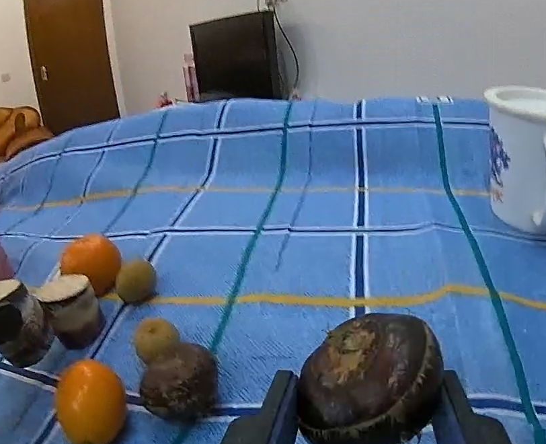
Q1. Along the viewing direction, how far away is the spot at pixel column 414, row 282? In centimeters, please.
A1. 22.6

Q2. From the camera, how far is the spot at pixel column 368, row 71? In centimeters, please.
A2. 154.2

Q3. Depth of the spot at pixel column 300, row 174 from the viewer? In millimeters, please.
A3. 398

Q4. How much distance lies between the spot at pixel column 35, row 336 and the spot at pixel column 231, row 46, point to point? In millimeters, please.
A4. 2065

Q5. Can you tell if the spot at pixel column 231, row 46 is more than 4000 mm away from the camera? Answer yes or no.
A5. No

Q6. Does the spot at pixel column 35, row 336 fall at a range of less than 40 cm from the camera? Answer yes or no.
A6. Yes

